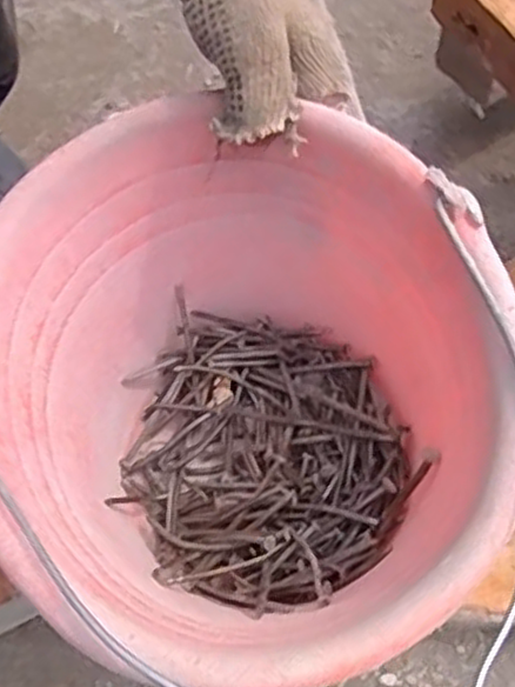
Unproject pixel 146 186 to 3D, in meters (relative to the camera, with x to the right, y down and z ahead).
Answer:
(-0.056, -0.078, 0.394)

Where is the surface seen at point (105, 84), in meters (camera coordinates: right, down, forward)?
(-0.132, -0.222, 0.684)

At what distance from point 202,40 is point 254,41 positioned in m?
0.029

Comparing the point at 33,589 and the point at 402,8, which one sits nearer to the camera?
the point at 33,589

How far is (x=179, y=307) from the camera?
1.464 feet

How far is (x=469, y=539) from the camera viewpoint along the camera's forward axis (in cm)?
25.7

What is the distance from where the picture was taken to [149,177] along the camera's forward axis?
391mm

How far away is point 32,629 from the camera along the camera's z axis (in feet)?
1.564

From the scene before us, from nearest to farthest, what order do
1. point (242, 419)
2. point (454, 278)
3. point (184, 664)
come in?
point (184, 664), point (454, 278), point (242, 419)

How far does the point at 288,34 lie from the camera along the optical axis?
33.9 cm

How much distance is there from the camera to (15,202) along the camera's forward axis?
35.1cm

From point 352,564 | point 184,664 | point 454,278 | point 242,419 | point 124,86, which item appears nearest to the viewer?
point 184,664

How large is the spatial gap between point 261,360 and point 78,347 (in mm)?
104

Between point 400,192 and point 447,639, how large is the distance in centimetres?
29.5

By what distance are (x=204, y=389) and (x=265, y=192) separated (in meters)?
0.121

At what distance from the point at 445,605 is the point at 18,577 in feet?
0.470

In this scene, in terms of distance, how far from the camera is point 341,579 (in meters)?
0.372

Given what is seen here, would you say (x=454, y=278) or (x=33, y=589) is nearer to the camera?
(x=33, y=589)

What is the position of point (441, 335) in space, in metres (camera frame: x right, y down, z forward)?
(0.079, -0.003, 0.339)

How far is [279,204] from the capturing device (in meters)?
0.400

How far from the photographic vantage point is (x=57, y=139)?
660 mm

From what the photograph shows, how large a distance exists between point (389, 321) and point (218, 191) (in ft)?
0.357

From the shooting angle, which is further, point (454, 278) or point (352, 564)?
point (352, 564)
